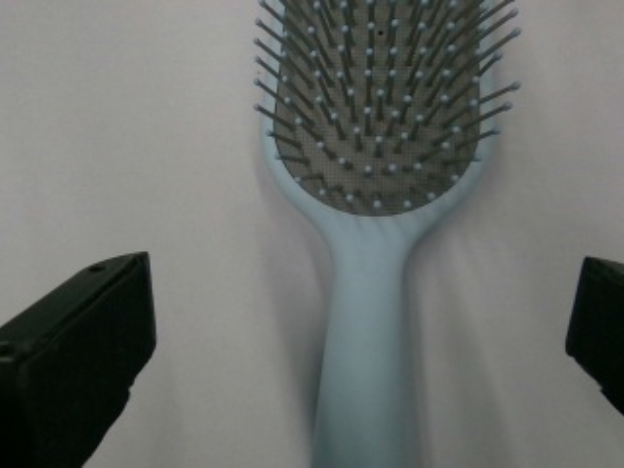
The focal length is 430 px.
How far do you reckon the spot at pixel [400, 231] is from the spot at pixel [78, 252] in inches? Just the number.
=> 4.4
Could you check which is nearer to the camera, the pale blue plastic paddle hairbrush located at [371, 195] or the spot at pixel [78, 252]?
=> pale blue plastic paddle hairbrush located at [371, 195]
How far away does the spot at pixel [168, 78] sit from the point where this was shot in inches? Just the number.
=> 6.2
Tell me if the spot at pixel [587, 383] is nearer to the camera than 11in.
=> yes
What margin of depth does the spot at pixel [164, 197] have over the spot at pixel [424, 53] in inches? Just the number.
=> 1.1
